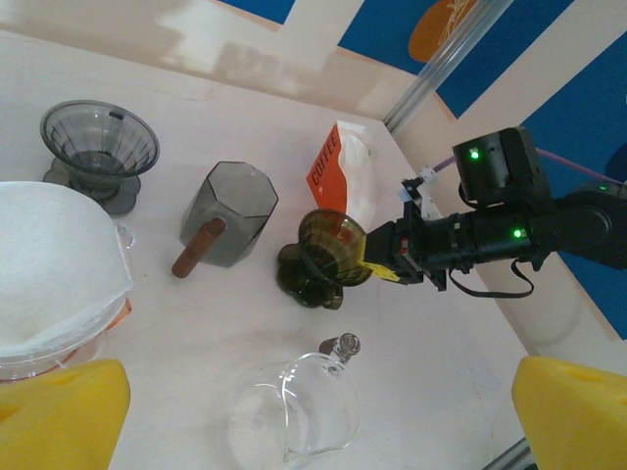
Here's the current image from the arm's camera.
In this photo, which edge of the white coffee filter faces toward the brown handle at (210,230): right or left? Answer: Right.
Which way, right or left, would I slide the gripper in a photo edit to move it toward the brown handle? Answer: Left.
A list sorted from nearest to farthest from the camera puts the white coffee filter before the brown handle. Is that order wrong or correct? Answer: Correct.
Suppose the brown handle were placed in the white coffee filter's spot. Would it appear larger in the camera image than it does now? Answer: Yes.
